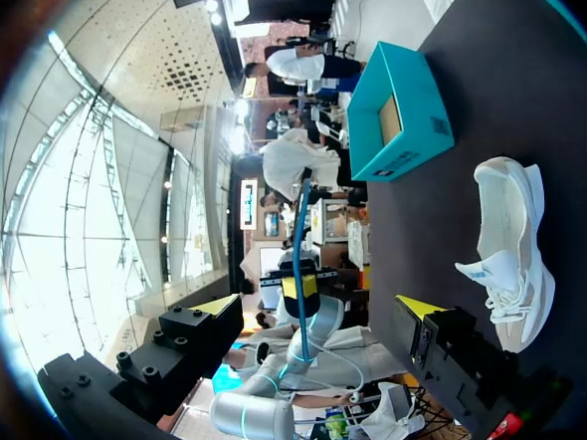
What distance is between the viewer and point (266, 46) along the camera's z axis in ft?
17.033

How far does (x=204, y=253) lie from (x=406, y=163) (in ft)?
23.770

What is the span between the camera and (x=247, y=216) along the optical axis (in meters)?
7.825

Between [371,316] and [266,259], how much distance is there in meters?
6.915

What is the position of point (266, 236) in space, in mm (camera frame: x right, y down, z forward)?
(-1002, 594, 7599)

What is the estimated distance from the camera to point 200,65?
4.598 metres

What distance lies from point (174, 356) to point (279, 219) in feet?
24.117

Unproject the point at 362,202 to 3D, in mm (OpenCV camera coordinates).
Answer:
(803, -206, 2346)

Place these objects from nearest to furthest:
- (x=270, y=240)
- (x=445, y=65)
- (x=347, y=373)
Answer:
1. (x=445, y=65)
2. (x=347, y=373)
3. (x=270, y=240)

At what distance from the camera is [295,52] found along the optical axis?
1614mm

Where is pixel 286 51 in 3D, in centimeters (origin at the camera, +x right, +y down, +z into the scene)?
(-13.7, -171.4, 162.8)

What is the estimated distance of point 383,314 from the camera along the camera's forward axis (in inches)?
28.56

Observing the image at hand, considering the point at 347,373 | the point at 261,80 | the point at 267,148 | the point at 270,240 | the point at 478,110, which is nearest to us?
the point at 478,110

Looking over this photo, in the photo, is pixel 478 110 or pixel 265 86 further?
pixel 265 86

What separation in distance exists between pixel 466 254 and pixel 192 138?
23.180ft

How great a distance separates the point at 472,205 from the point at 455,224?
0.221 ft

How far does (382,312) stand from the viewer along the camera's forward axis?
0.740 metres

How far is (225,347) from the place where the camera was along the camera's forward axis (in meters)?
0.089

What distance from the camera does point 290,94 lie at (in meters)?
5.559

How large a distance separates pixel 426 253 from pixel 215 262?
24.939 ft

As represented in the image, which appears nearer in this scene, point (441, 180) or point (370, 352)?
point (441, 180)

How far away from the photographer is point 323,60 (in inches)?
66.84

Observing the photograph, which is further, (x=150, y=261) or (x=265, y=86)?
(x=265, y=86)
